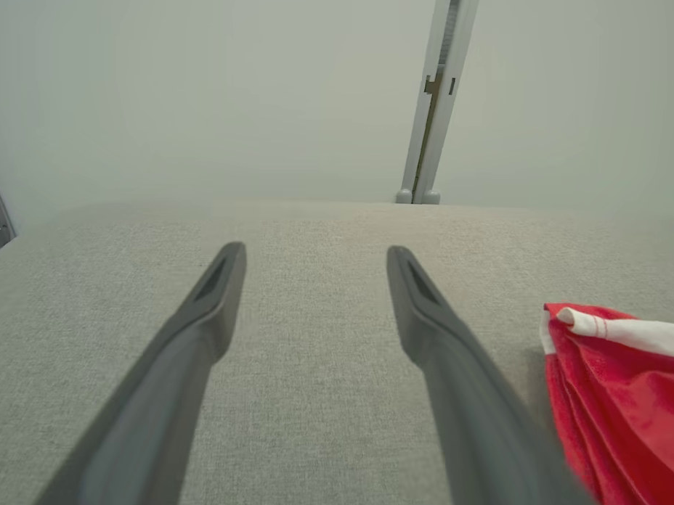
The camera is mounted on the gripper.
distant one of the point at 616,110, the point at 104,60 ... The point at 616,110.
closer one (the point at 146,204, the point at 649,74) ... The point at 146,204.
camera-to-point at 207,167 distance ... 79 cm.
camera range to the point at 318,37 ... 68 cm.
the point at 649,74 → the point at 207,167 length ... 102 cm.
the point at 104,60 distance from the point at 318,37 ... 43 cm.
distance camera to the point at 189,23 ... 63 cm.
